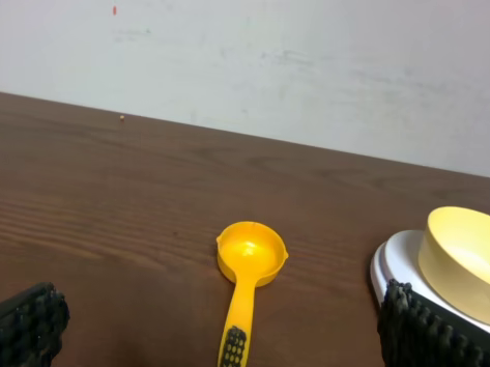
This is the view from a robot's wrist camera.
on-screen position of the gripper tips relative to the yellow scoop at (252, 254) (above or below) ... Below
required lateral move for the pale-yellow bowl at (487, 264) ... Right
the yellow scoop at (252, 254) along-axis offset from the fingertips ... 20.5 cm
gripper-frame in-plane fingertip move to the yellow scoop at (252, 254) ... Right by 2.7 cm / down by 13.9 cm
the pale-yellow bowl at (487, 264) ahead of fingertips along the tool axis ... 19.0 cm
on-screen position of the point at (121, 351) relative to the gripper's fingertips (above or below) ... Below
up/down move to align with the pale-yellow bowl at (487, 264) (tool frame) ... Down by 14.1 cm
